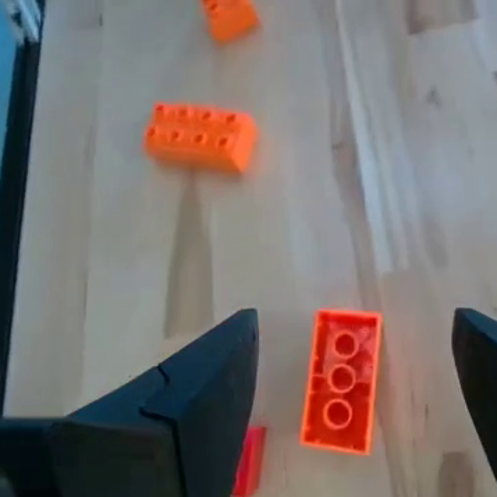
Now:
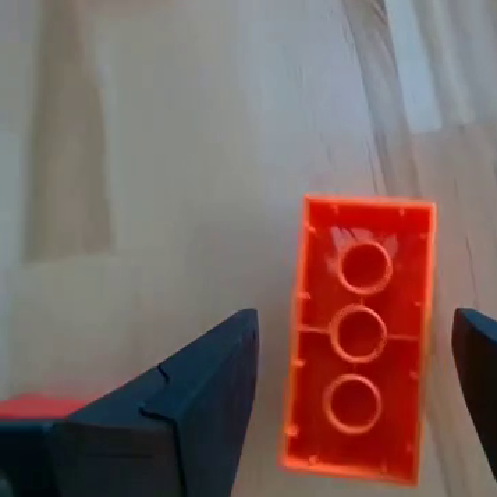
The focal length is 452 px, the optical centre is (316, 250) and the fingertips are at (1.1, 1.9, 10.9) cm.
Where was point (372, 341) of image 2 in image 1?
[348, 382]
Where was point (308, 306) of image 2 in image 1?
[318, 364]
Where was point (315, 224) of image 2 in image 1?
[321, 323]
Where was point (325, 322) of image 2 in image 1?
[325, 372]
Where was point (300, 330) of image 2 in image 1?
[313, 375]
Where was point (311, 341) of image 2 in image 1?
[318, 381]
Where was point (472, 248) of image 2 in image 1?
[406, 336]
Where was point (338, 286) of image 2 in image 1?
[333, 354]
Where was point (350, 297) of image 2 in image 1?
[338, 360]
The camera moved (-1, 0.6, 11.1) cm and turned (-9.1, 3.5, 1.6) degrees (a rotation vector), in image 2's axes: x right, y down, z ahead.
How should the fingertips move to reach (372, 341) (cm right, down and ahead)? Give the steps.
Match in image 1: (348, 382)
Lens distortion: small
Corrected for the turn = (348, 382) rotated by (9.1, -3.5, -1.6) degrees = (322, 306)
Disparity in x = 322 - 372 = -50 px
Pixels from centre = 322 - 316 = 6 px
Depth = (focal length * move right - pixels from centre * move ahead) / disparity = (452 * (-1) - 6 * 11.1) / (-50) = (-452 - 66.6) / (-50) = -518.6 / (-50) = 10.4 cm
Right of the camera = (x - centre x) * depth / focal length = (372 - 316) * 10.4 / 452 = 1.3 cm
Down from the camera = (y - centre y) * depth / focal length = (341 - 250) * 10.4 / 452 = 2.1 cm
From the fingertips = (right, down, depth) - fingertips = (1.3, 2.1, 10.4) - (1.1, 1.9, 10.9) = (0.2, 0.2, -0.5) cm
Would the fingertips close on that exact spot? yes
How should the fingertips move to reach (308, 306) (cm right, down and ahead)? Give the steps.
Match in image 1: (318, 364)
Lens distortion: small, but the point shifts too little to triangulate reliably
Depth by eye ~ 10.6 cm
Right of the camera = (x - centre x) * depth / focal length = (308 - 316) * 10.6 / 452 = -0.2 cm
Down from the camera = (y - centre y) * depth / focal length = (306 - 250) * 10.6 / 452 = 1.3 cm
From the fingertips = (right, down, depth) - fingertips = (-0.2, 1.3, 10.6) - (1.1, 1.9, 10.9) = (-1.3, -0.6, -0.3) cm
Would the fingertips close on that exact spot? yes
